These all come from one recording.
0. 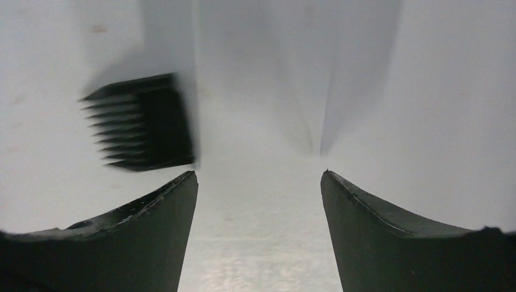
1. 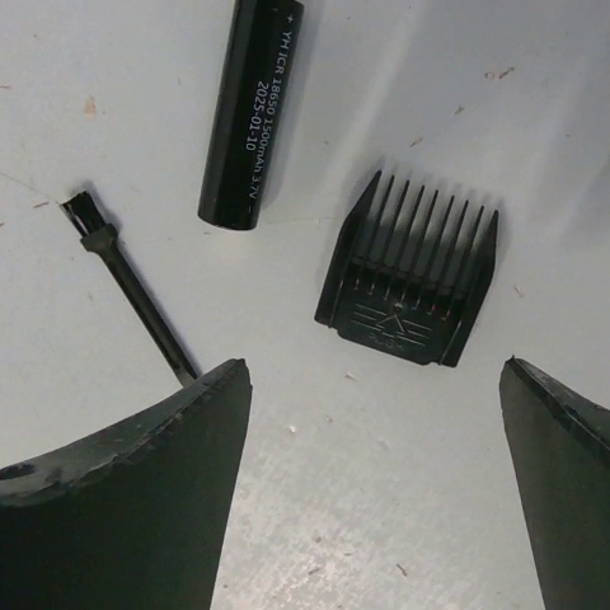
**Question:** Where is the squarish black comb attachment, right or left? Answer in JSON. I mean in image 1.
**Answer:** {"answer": "right"}

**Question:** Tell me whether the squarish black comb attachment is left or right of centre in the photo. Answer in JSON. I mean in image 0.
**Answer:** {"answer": "left"}

